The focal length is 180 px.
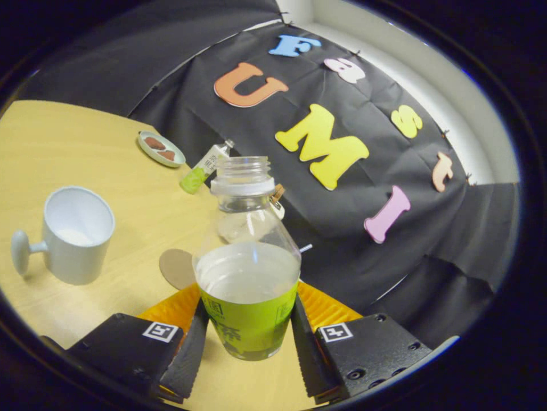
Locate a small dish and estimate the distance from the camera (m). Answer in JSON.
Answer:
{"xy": [159, 148], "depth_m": 0.506}

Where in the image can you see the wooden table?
(70, 142)

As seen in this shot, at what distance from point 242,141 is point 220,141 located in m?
0.09

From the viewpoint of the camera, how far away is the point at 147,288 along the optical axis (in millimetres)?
185

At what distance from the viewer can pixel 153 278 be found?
208mm

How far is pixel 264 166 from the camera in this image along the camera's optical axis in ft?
0.32

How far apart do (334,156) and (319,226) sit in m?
0.34

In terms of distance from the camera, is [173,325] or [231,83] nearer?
[173,325]

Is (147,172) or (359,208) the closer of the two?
(147,172)

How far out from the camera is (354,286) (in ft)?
2.47

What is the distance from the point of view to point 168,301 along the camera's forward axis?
92 mm

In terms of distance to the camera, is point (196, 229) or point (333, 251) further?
point (333, 251)

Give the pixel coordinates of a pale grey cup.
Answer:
(76, 234)

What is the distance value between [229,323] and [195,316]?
0.02 metres

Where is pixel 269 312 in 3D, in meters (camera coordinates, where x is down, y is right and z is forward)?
(0.069, 0.000, 0.088)

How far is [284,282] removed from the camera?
3.56 inches

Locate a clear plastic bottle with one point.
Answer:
(247, 269)

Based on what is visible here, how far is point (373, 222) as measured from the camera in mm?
727

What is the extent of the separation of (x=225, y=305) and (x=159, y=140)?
0.72m

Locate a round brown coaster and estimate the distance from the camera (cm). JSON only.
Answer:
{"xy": [177, 269], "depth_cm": 26.4}

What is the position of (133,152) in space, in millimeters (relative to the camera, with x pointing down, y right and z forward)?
(-189, -415, 413)

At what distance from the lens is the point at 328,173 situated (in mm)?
720
